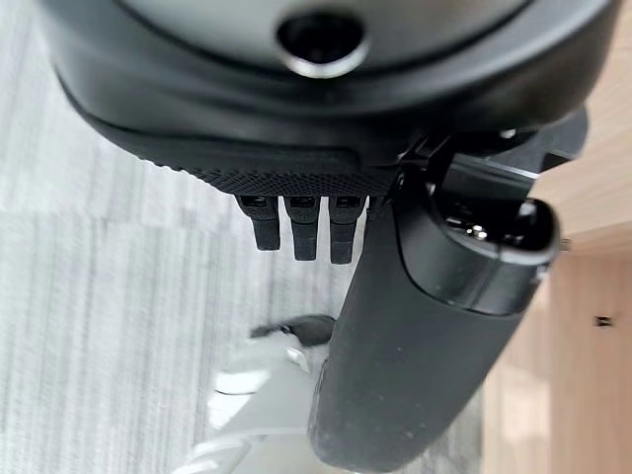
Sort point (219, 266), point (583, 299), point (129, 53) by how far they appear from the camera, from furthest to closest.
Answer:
point (219, 266)
point (583, 299)
point (129, 53)

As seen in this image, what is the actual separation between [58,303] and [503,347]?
29.65 inches

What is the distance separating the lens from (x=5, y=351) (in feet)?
1.807

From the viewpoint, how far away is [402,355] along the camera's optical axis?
0.206ft

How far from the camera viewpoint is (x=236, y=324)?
0.598m

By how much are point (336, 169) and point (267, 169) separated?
0.015 metres

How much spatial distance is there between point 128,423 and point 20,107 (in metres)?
0.658

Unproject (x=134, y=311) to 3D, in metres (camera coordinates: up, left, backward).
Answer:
(-0.122, 0.378, -0.581)

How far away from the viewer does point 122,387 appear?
1.868ft

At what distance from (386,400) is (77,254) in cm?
71.3

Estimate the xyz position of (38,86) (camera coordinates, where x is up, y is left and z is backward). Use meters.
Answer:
(0.327, 0.590, -0.595)

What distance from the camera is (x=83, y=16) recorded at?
1.63 inches

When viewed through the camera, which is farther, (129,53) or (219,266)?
(219,266)

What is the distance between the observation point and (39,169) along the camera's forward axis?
582 millimetres

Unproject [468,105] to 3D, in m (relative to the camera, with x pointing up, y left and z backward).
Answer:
(0.023, -0.022, -0.049)

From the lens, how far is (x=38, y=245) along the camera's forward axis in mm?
572

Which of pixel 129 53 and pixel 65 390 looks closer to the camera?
pixel 129 53

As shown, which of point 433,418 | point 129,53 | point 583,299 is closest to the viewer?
point 129,53

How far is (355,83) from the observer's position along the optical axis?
0.155 feet

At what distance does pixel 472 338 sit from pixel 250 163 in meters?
0.056

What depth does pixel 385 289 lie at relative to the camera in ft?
0.192

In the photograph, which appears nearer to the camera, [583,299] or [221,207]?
[583,299]

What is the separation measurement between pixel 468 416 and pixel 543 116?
0.731m
